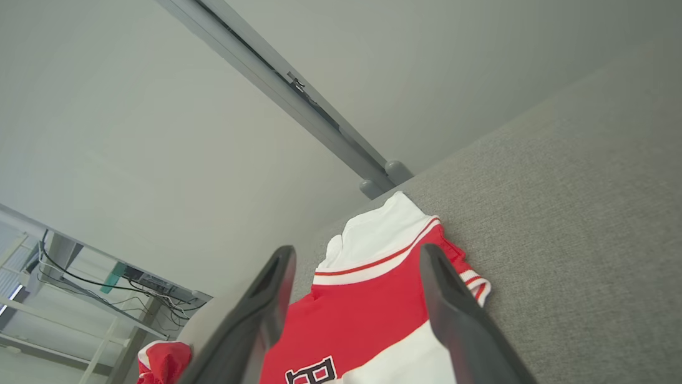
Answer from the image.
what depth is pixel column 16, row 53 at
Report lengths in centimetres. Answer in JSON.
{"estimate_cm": 58.9}
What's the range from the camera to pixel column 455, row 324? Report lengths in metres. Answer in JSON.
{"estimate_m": 0.073}
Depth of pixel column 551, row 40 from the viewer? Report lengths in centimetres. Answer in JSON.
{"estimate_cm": 45.1}
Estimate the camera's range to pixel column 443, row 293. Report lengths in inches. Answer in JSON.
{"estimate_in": 3.2}
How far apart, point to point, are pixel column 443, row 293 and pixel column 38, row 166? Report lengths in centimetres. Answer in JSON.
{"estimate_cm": 109.1}
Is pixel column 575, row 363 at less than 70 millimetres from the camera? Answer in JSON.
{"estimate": false}
